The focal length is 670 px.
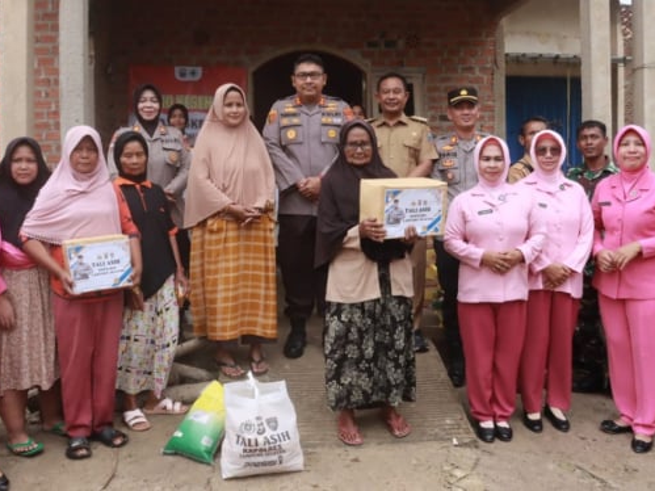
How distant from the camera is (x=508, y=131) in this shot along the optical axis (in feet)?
37.4

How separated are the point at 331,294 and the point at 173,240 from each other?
3.50ft

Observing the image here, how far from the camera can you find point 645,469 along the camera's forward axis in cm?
363

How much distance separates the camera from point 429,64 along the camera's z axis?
7.30m

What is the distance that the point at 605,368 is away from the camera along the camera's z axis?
4664mm

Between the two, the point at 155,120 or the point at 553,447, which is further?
the point at 155,120

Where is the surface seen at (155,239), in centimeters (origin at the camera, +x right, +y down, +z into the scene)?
(-100, -3, 387)

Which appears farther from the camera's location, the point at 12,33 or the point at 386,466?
the point at 12,33

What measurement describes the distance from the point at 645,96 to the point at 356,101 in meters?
4.72

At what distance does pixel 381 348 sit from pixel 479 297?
2.05ft

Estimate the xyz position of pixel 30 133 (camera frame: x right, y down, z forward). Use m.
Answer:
(-2.03, -0.77, 4.54)

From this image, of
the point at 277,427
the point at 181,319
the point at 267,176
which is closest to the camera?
the point at 277,427

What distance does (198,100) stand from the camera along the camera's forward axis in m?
7.15

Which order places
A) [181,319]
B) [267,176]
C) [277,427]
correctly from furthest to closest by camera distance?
1. [181,319]
2. [267,176]
3. [277,427]

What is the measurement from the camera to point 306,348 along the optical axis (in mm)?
4838

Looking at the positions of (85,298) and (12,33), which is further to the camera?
(12,33)

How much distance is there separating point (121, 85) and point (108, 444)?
454cm

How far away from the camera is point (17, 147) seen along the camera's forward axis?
11.4 feet

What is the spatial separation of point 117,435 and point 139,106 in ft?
7.26

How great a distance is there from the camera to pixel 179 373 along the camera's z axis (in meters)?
4.47

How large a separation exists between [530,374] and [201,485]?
1.97 m

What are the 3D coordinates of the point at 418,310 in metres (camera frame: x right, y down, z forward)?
(0.65, 0.46, 4.78)

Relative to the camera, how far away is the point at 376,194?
337cm
